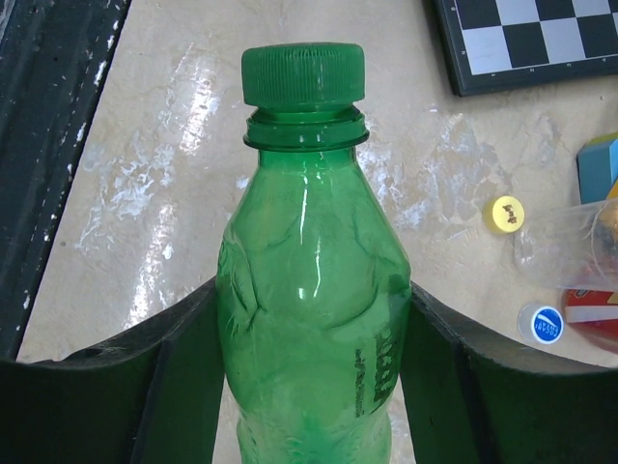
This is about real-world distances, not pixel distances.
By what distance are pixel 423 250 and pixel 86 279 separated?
0.238 metres

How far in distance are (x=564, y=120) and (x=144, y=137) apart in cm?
34.0

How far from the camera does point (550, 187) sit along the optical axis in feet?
1.039

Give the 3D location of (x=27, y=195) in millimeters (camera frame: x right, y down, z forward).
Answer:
(-186, -27, 241)

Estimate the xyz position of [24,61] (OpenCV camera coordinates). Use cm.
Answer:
(-19.1, -11.5, 24.6)

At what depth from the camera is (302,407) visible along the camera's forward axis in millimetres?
103

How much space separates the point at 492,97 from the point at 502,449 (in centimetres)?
31.3

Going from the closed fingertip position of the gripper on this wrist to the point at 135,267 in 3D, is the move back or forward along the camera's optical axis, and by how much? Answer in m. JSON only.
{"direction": "forward", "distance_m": 0.104}

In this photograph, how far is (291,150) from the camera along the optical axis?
0.293 feet

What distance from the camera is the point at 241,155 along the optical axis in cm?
27.2

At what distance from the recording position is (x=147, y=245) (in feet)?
0.840

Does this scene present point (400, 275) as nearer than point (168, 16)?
Yes

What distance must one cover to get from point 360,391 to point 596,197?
304mm

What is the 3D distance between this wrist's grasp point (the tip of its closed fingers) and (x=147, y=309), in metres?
0.155

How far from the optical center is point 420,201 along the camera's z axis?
29.4 cm

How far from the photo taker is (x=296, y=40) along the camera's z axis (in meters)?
0.286

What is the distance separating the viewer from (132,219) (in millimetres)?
255

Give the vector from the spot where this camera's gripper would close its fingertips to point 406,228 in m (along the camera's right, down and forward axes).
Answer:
(0.070, -0.025, 0.141)

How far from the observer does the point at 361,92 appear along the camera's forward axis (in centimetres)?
9.2

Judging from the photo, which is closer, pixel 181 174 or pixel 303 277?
pixel 303 277

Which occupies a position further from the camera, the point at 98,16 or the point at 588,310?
the point at 588,310

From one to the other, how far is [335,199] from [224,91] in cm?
21.5

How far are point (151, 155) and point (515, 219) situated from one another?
27.5 cm

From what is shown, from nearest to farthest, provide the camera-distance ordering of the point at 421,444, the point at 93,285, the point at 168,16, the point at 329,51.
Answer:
the point at 329,51 < the point at 421,444 < the point at 93,285 < the point at 168,16

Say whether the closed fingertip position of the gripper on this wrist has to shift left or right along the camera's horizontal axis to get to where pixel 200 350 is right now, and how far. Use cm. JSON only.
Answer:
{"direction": "left", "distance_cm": 3.0}

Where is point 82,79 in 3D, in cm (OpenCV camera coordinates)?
(-15.8, -10.6, 25.3)

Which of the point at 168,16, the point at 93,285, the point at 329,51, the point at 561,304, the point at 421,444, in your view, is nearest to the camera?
the point at 329,51
